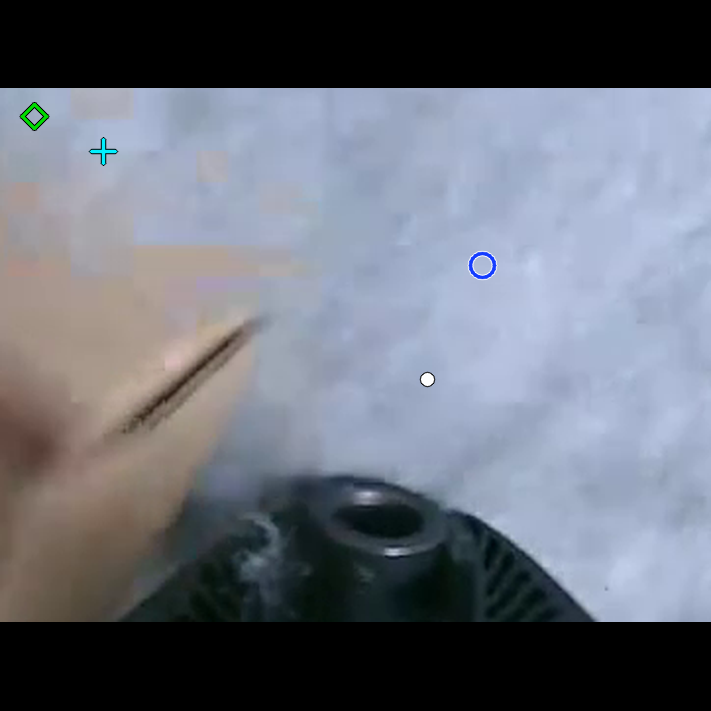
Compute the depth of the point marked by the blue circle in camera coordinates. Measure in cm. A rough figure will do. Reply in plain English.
12 cm from the camera.
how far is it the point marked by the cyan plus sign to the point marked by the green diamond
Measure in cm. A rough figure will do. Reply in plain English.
1 cm
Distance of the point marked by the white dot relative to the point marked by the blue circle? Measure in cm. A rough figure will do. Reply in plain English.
It comes to 2 cm.
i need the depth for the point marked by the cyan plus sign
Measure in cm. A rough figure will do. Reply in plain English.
The depth is 13 cm.
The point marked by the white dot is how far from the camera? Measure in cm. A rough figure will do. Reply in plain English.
That's 12 cm.
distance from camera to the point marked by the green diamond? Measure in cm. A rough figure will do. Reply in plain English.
Estimated at 13 cm.
